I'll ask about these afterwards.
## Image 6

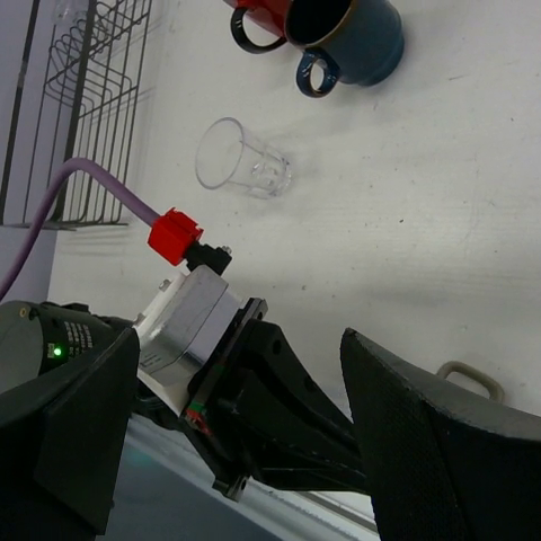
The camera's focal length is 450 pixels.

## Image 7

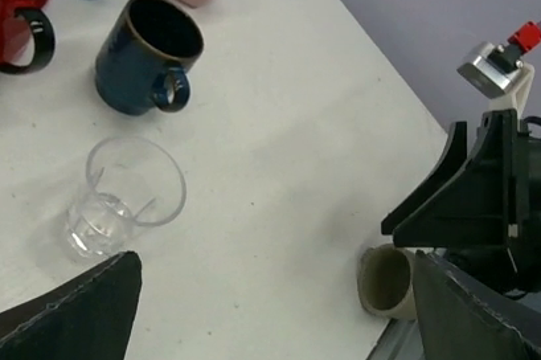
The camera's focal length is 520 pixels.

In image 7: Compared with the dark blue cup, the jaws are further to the right in the image.
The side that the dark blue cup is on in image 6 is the right.
